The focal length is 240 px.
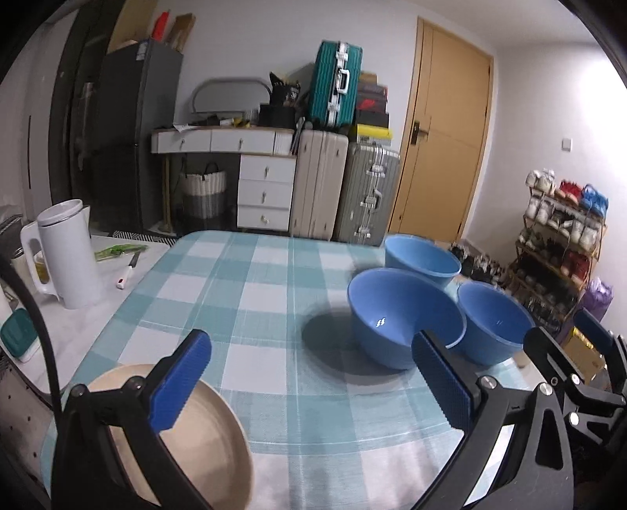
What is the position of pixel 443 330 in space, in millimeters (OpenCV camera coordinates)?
(190, 101, 297)

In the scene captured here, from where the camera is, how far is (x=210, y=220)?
1532 millimetres

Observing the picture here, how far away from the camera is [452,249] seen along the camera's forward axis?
5.920ft

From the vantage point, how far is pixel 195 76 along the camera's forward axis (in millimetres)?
1349

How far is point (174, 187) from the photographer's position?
1583mm

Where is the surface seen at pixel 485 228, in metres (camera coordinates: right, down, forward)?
(1.723, -0.321, 1.910)

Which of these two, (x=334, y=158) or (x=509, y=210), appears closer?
(x=334, y=158)

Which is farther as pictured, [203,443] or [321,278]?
[321,278]

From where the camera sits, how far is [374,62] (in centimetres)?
141.9

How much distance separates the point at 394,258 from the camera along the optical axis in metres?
0.418

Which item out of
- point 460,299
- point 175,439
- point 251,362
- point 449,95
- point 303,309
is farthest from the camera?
point 449,95

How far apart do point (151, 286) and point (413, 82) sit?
88.74 inches

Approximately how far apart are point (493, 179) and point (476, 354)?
2.338 meters

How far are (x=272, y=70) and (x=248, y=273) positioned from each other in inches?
70.05

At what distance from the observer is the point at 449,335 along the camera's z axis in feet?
0.908

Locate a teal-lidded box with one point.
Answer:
(18, 334)

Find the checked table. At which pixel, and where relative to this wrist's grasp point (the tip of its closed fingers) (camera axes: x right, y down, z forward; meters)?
(255, 283), offset (-0.102, 0.006, 0.302)

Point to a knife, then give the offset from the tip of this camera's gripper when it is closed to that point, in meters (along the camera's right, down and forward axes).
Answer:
[127,271], offset (-0.483, -0.007, 0.370)

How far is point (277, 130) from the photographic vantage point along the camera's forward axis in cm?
128.8

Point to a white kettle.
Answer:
(69,255)

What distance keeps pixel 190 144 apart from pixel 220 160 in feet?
1.603
